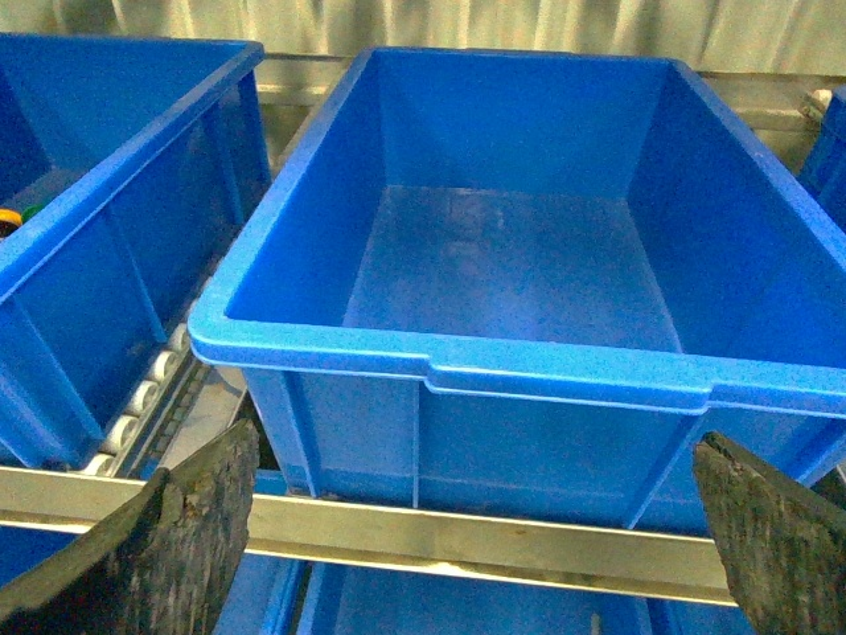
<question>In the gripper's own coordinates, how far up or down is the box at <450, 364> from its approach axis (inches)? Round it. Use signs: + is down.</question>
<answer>2</answer>
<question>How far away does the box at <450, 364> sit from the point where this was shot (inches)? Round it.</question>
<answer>9</answer>
